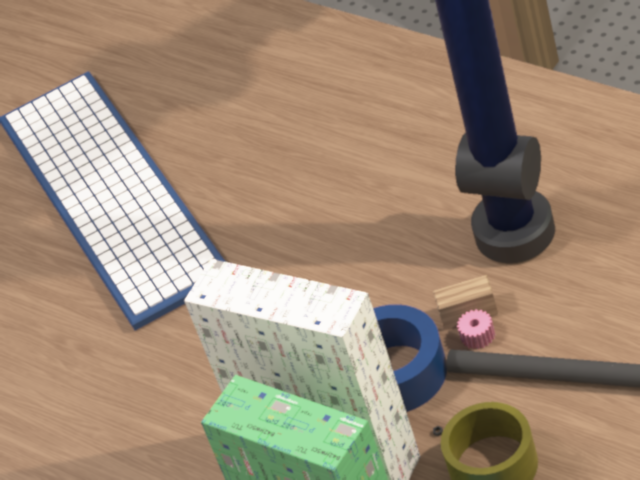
For this image, determine the depth of the box seen at (304, 348). Answer in feet. Roughly is fine.
7 ft

How far is the box seen at (304, 348) located from point (543, 396) (feet)? Roughly is fine.
1 ft

What is the true 3D distance from point (290, 271) to point (68, 191) (feet)? Roughly is fine.
1 ft

